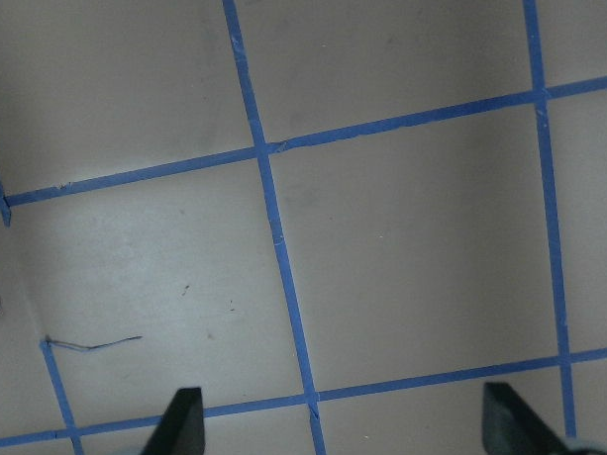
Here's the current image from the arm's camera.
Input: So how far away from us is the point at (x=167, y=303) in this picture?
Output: Approximately 43.5 centimeters
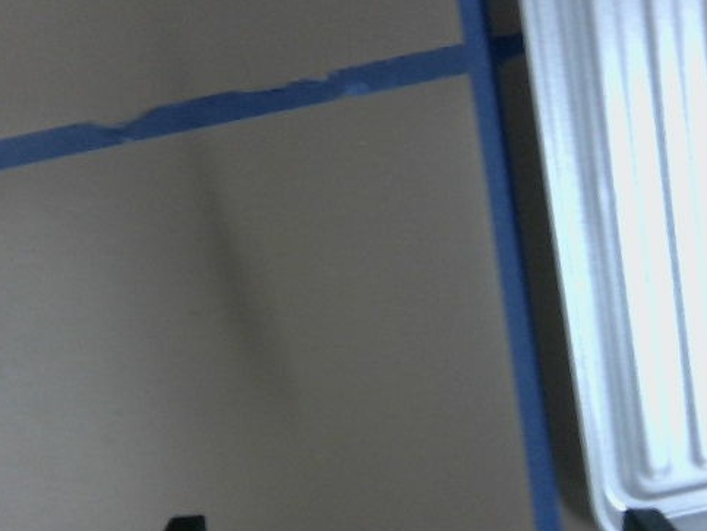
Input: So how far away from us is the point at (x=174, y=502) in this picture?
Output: Approximately 25.8 centimeters
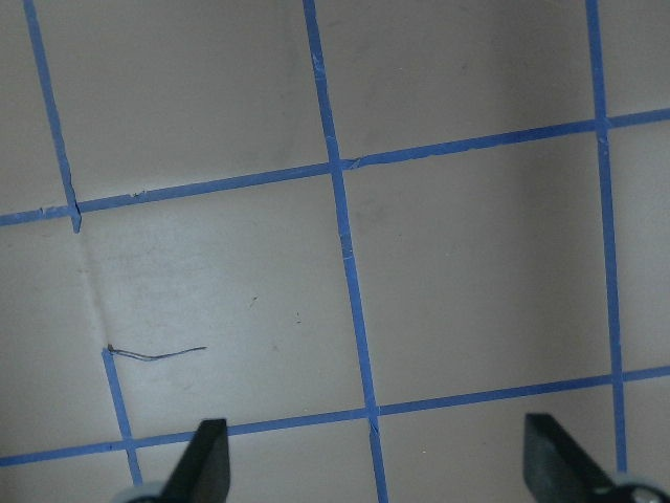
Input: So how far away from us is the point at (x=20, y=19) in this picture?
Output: Approximately 42.2 centimeters
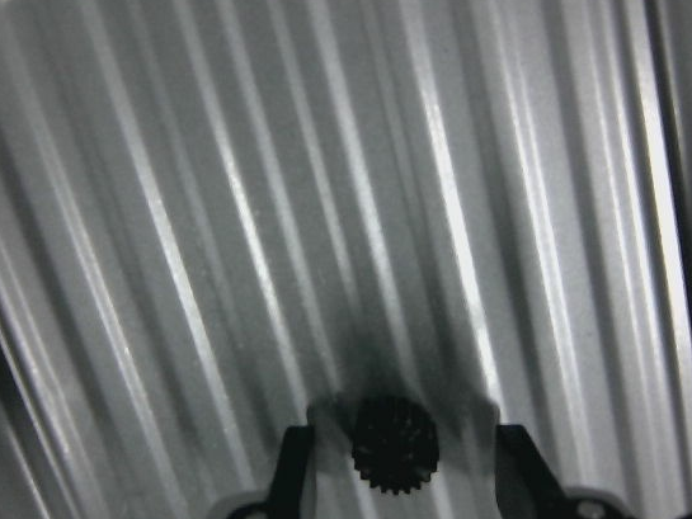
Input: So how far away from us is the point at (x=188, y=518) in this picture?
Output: Approximately 16.3 centimeters
